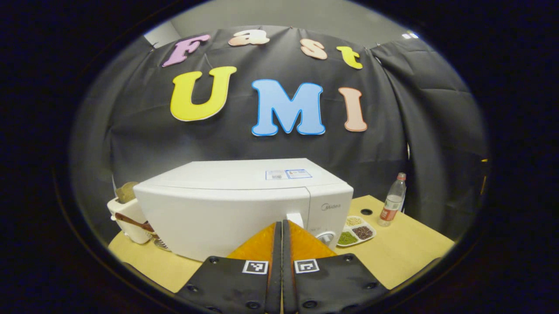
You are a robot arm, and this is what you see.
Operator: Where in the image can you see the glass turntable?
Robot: I can't answer that: there isn't a glass turntable in the photo.
